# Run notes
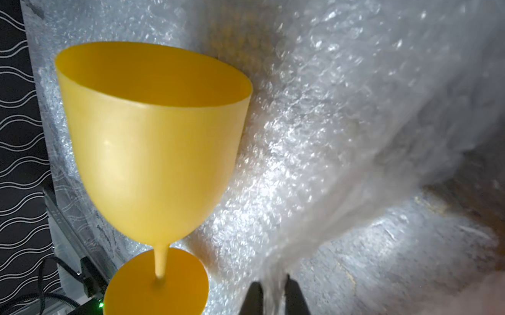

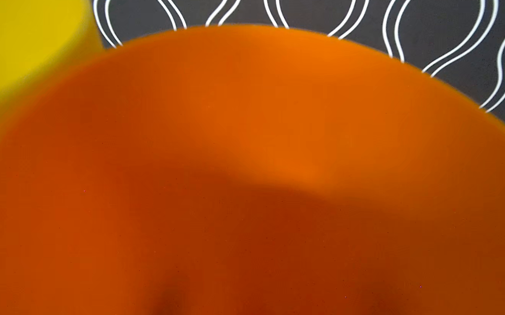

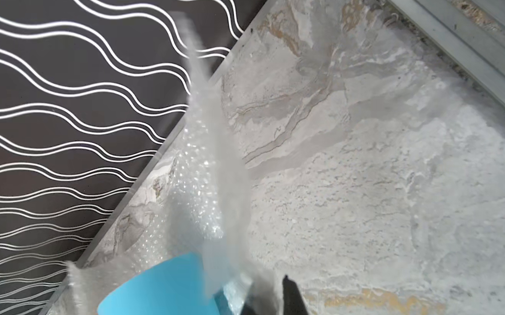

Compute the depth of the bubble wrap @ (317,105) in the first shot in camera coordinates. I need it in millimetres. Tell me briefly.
Roughly 124 millimetres.
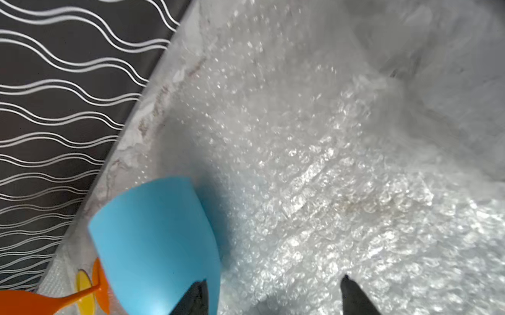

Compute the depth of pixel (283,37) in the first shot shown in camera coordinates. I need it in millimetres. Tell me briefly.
Somewhere near 127 millimetres.
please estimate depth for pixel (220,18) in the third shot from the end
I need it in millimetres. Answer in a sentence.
I'd estimate 194 millimetres.
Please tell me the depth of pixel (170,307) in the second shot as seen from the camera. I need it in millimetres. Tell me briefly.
Looks like 85 millimetres.
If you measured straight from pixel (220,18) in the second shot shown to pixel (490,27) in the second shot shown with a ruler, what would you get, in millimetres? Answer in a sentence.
My estimate is 189 millimetres.
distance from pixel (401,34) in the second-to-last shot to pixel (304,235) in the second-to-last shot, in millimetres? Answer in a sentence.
I get 141 millimetres.
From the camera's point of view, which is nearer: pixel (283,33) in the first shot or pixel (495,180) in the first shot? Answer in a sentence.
The nearer one is pixel (495,180) in the first shot.
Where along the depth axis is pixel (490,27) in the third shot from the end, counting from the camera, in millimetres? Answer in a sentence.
The depth is 156 millimetres.
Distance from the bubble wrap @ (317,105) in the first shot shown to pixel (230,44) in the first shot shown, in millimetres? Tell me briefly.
Around 64 millimetres, point to point.
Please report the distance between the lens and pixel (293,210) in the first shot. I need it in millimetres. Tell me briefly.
Somewhere near 151 millimetres.
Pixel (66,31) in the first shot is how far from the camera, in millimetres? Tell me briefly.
Estimated at 294 millimetres.
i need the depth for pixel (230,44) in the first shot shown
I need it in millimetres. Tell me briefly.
151 millimetres.
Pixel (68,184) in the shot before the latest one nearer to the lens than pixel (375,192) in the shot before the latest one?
No
